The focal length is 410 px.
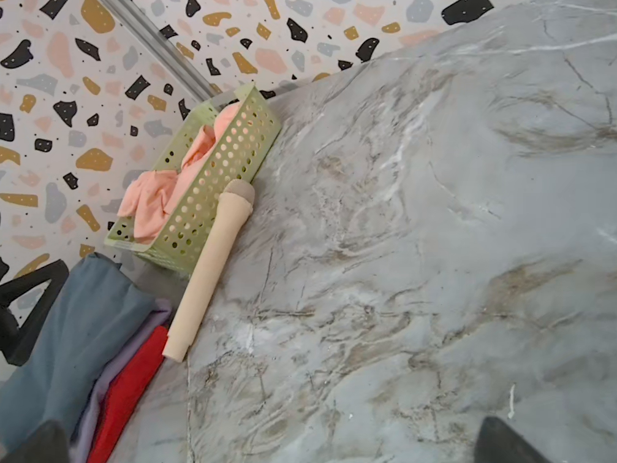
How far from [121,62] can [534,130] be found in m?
0.703

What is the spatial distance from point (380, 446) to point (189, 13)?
0.689 metres

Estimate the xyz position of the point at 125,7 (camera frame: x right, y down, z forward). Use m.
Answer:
(-0.343, -0.391, 0.718)

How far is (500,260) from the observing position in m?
0.309

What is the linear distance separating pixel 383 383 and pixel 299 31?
0.517 meters

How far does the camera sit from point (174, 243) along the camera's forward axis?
52.9 centimetres

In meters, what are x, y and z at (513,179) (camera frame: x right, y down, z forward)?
(0.159, -0.039, 0.339)

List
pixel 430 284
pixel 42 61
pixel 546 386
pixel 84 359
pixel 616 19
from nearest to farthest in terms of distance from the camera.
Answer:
pixel 546 386, pixel 430 284, pixel 616 19, pixel 84 359, pixel 42 61

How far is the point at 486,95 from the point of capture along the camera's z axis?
41.0 cm

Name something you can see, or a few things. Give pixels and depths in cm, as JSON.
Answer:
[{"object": "lavender shirt", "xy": [117, 365], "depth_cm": 48.0}]

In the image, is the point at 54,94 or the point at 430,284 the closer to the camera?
the point at 430,284

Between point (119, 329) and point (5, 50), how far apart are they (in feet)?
1.607

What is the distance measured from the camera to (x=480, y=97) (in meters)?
0.414

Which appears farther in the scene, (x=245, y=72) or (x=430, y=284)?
(x=245, y=72)

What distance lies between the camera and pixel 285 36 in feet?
2.154

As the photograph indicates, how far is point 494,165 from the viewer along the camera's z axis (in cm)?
35.8

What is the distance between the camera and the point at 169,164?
0.720 m

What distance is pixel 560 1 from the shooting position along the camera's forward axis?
41.8 cm
